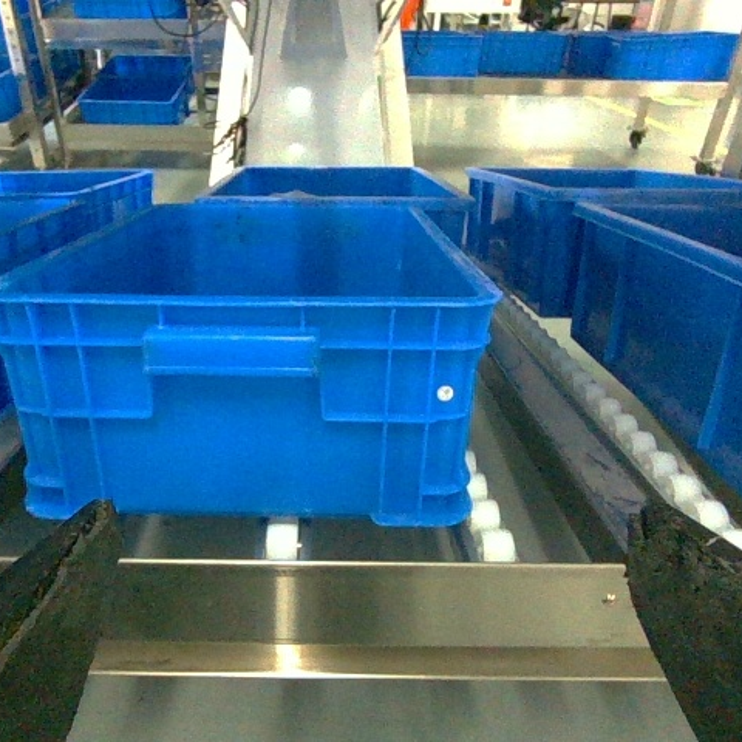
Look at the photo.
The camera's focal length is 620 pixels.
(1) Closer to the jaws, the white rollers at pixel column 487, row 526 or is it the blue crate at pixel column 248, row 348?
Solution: the blue crate
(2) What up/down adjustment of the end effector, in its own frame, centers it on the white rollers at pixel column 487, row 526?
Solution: 24.2 cm down
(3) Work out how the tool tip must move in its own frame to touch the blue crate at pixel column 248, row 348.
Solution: 5.0 cm left / 8.9 cm down / 24.3 cm forward
